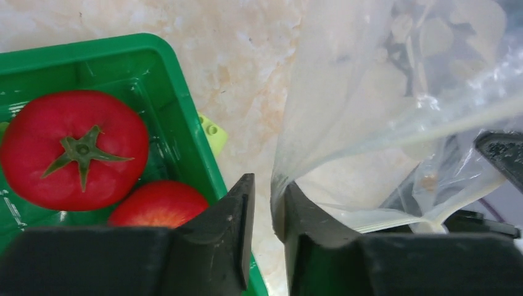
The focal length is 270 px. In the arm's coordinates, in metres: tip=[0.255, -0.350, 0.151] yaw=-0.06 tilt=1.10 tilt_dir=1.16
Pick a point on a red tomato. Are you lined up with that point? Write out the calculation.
Red tomato: at (75, 146)
Spot straight below the gripper: (212, 182)
Gap right in the image: about -0.091 m
Gap up in the image: about 0.021 m
Image right, in the arm's axes = (cos(yaw), sin(yaw)) = (cos(-0.06), sin(-0.06)) = (0.998, -0.060)
Image up, in the arm's axes = (-sin(yaw), cos(yaw)) = (0.060, 0.998)
Move = gap right * image right + gap up * image up = -0.091 * (0.998, -0.060) + 0.021 * (0.060, 0.998) = (-0.090, 0.026) m
Goal = tip + move = (0.255, -0.350) + (-0.090, 0.026) = (0.165, -0.324) m
Distance to move = sqrt((-0.090)^2 + 0.026^2) = 0.094 m
Lined up (within 0.02 m)? 0.094 >= 0.02, so no
